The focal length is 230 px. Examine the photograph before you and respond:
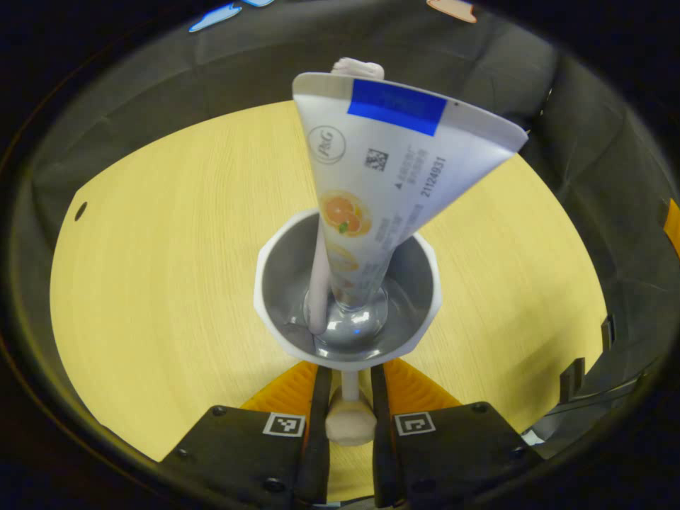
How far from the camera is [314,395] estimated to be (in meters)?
0.08

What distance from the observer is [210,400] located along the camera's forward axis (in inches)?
4.98

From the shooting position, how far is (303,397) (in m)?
0.08

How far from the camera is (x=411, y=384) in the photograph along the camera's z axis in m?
0.08

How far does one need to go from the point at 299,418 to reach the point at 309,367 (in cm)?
4.2

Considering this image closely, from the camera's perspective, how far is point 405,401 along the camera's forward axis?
7.2 centimetres

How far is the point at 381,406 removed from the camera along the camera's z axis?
6.9 cm

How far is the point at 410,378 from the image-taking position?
3.50 inches

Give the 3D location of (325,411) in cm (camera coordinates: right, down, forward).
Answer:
(-0.7, 7.1, 7.0)

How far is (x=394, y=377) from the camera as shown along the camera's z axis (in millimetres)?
91

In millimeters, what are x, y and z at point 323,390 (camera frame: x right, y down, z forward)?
(-8, 68, 83)

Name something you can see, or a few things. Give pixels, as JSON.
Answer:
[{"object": "cup", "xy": [283, 283]}, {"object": "toothpaste", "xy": [386, 163]}, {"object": "desk", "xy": [166, 283]}]
